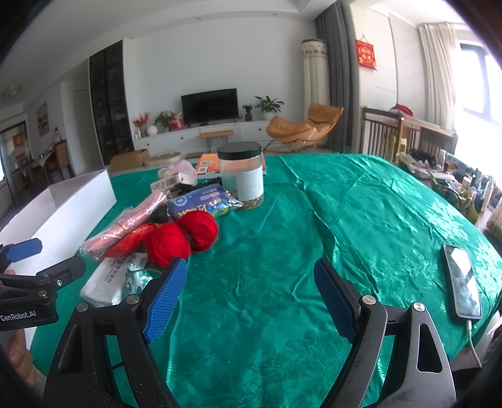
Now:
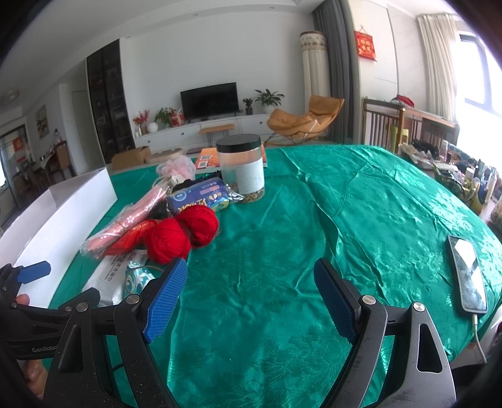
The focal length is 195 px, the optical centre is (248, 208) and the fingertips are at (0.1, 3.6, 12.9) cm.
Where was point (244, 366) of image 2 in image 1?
[242, 368]
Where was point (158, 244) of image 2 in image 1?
[159, 248]
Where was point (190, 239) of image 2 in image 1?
[190, 244]
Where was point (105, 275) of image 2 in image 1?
[104, 276]
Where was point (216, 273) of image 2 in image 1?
[214, 277]
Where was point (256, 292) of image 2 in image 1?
[254, 297]
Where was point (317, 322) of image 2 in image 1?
[313, 326]
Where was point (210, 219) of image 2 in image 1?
[210, 224]
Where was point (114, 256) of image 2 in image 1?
[113, 258]
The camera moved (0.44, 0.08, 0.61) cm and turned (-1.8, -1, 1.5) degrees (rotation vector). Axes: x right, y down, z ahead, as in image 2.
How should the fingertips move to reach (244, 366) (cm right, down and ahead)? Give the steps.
In image 1: (242, 368)
Lens distortion: too large to triangulate
Depth by eye ≈ 13.1 cm
Right of the camera ≈ -0.3 cm
Down from the camera ≈ 14.2 cm
Offset = (right, down, depth) − fingertips = (-0.3, 14.2, 13.1) − (0.1, 3.6, 12.9) = (-0.4, 10.6, 0.2) cm
Between the fingers? no
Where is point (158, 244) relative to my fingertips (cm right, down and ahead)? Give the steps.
In image 1: (159, 248)
Lens distortion: small
Corrected for the turn = (159, 248) rotated by (1.8, 1, -1.5) degrees = (165, 244)
Disparity in x = 165 − 158 = 7 px, too small to triangulate
Depth by eye ≈ 21.4 cm
Right of the camera ≈ -10.7 cm
Down from the camera ≈ 4.4 cm
Offset = (right, down, depth) − fingertips = (-10.7, 4.4, 21.4) − (0.1, 3.6, 12.9) = (-10.8, 0.8, 8.5) cm
Between the fingers? no
